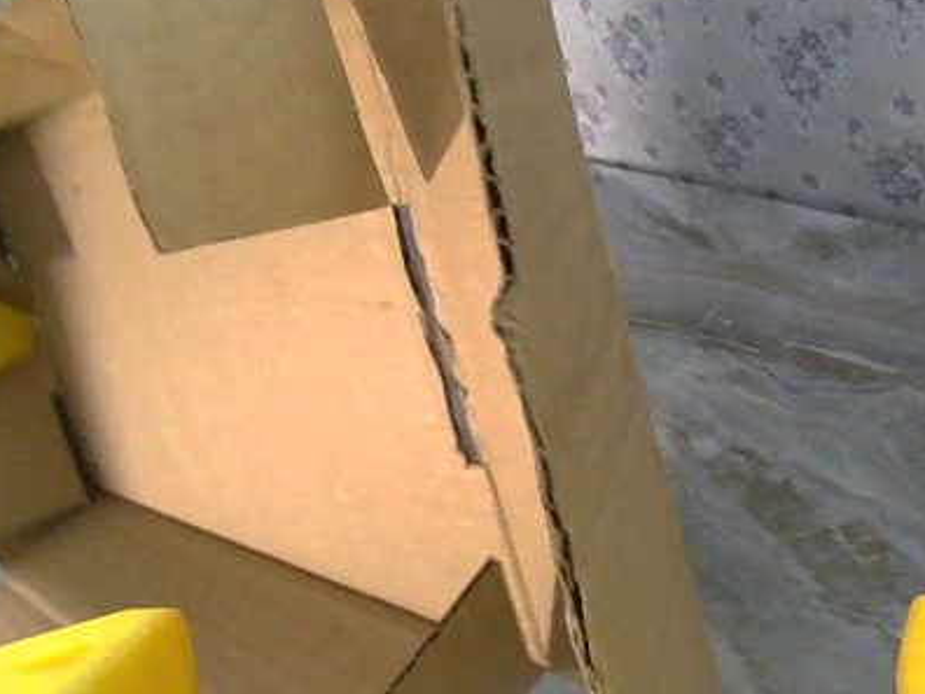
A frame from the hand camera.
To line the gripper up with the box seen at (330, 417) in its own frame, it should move 56 millimetres to the left and 59 millimetres down.
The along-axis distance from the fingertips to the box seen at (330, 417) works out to 138 millimetres.
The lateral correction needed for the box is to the left.
